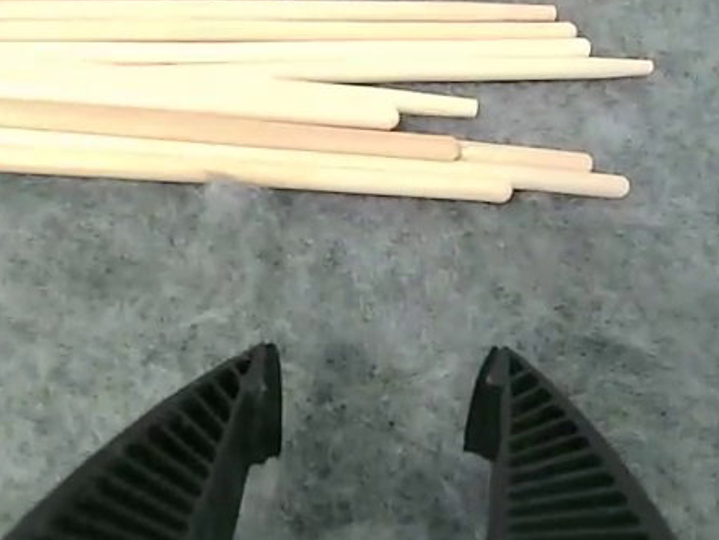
the spot at pixel 521,418 compared to the spot at pixel 654,209, nearer: spot at pixel 521,418
closest between the spot at pixel 710,218 and the spot at pixel 210,319: spot at pixel 210,319
the spot at pixel 225,239 camera range (inches): 6
range to the spot at pixel 675,303 (inches): 7
dist the spot at pixel 654,209 to the spot at pixel 210,319 (inches): 4
viewer distance to the spot at pixel 459,456 (inches): 6
